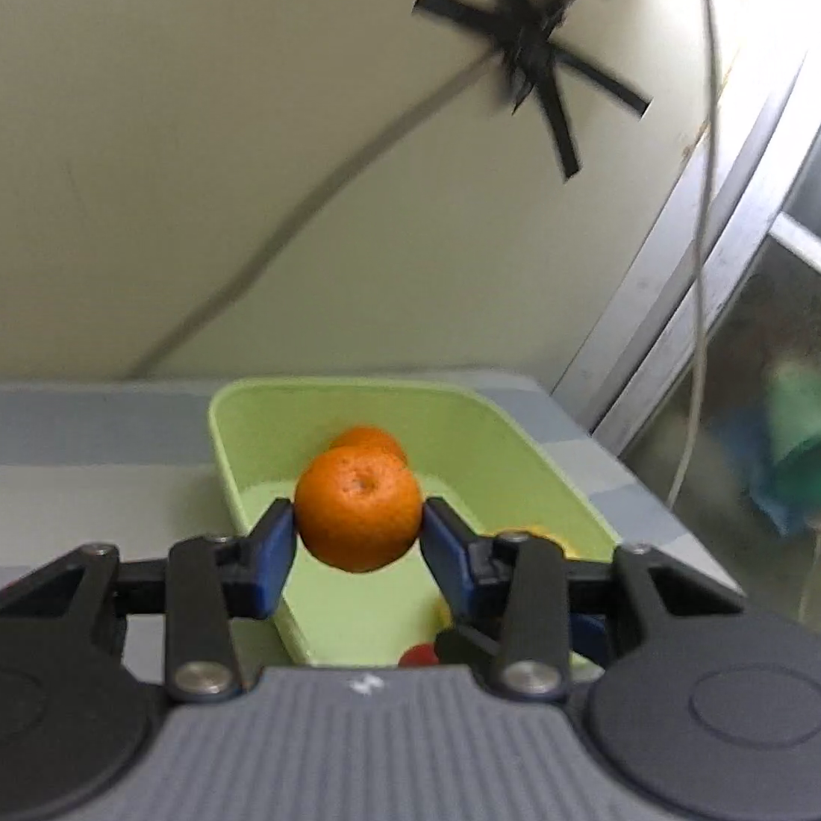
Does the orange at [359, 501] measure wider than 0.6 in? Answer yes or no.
Yes
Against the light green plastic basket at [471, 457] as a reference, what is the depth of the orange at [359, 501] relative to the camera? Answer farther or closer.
Closer
